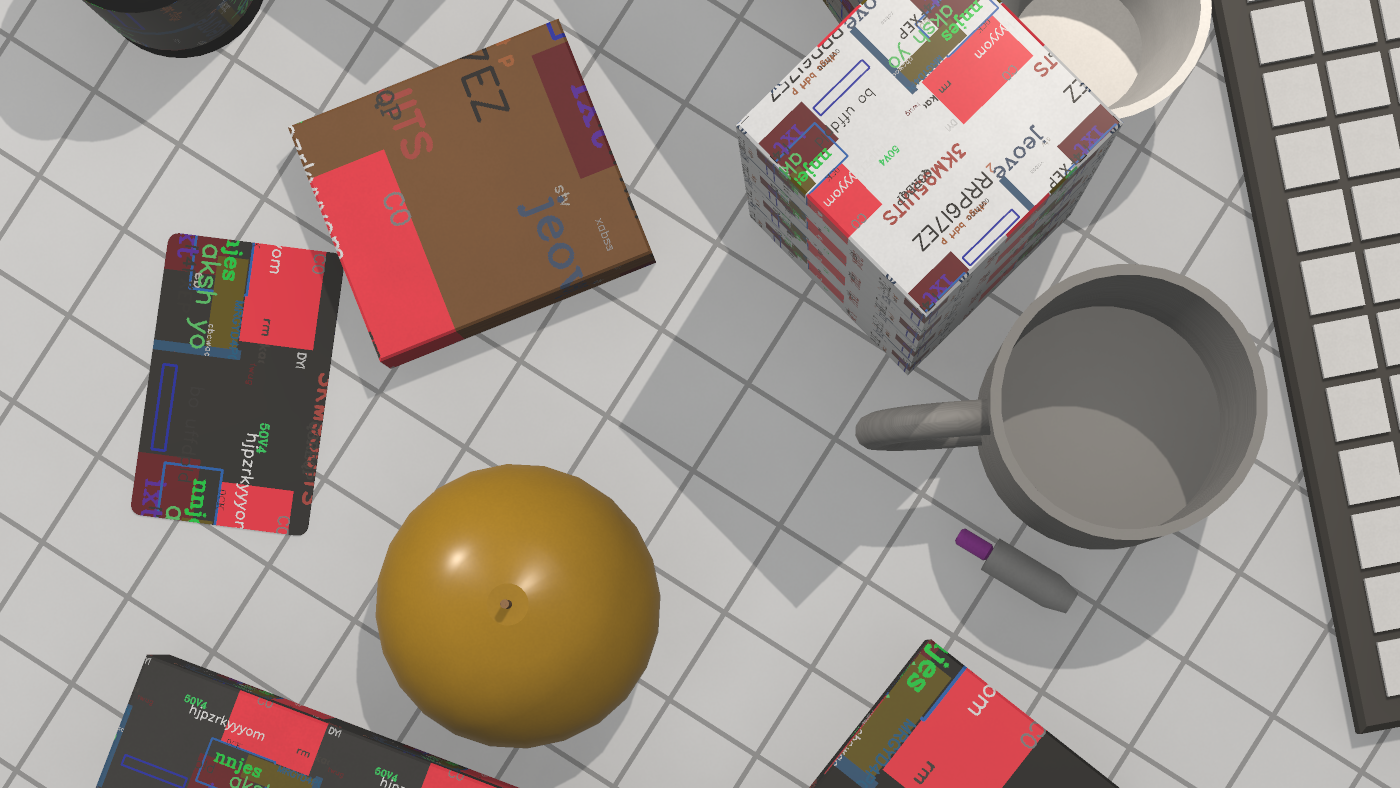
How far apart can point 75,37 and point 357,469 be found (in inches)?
6.21

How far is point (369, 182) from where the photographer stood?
1097 millimetres

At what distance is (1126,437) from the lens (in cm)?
111.0

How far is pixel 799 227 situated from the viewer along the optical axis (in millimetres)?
1011

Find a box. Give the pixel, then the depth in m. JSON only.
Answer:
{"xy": [920, 162], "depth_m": 0.924}

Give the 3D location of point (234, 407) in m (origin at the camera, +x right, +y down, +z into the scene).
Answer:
(-0.140, 0.004, 1.122)

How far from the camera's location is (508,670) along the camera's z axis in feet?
3.42

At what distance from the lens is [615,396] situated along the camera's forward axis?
3.673ft

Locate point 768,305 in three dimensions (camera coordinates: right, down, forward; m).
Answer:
(0.021, -0.027, 1.120)

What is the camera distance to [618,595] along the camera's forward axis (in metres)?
1.05

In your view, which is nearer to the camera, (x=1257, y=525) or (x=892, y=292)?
(x=892, y=292)

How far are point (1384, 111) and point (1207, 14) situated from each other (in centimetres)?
9.0

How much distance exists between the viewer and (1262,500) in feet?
3.65

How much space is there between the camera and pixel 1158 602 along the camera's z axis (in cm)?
111.0

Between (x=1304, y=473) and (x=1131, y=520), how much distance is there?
0.05 meters

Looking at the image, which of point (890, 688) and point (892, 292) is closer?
point (892, 292)

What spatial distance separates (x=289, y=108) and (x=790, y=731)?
0.24 m

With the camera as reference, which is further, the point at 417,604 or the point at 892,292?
the point at 417,604
